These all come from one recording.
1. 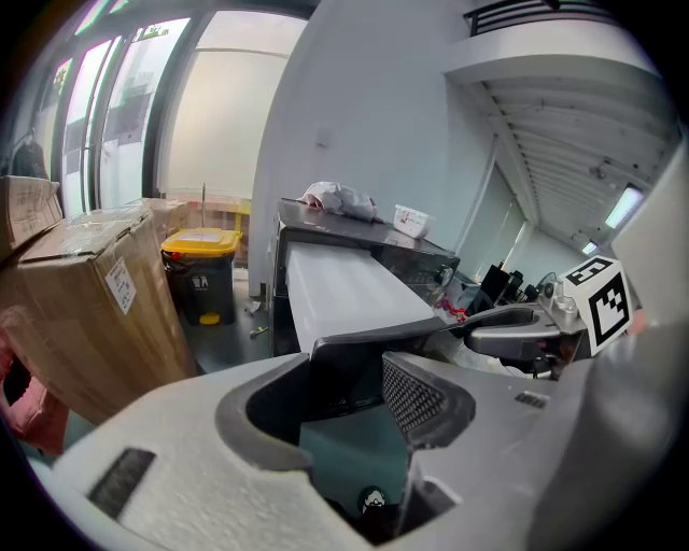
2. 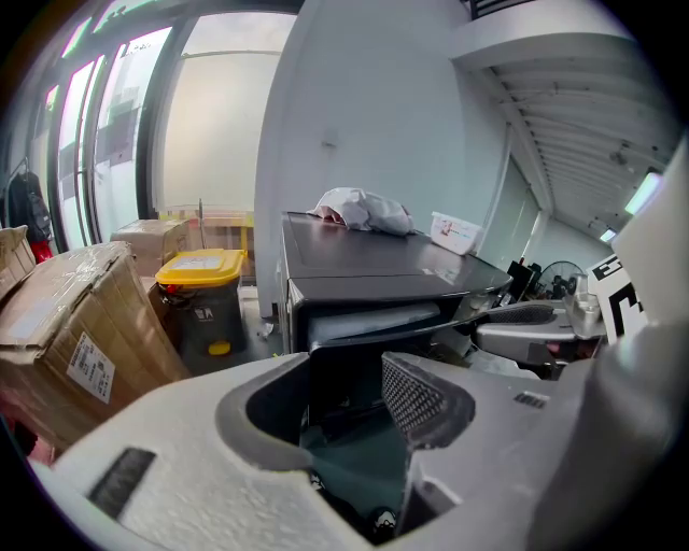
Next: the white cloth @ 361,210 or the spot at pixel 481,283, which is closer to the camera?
spot at pixel 481,283
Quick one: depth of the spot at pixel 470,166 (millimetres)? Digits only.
1110
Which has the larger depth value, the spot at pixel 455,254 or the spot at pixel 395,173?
spot at pixel 395,173
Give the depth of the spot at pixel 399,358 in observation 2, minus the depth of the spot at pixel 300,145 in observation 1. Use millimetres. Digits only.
-743
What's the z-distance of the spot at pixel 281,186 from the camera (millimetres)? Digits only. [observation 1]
923
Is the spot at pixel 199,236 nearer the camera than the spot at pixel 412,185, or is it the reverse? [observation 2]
spot at pixel 199,236
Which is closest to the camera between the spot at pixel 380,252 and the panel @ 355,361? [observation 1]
panel @ 355,361
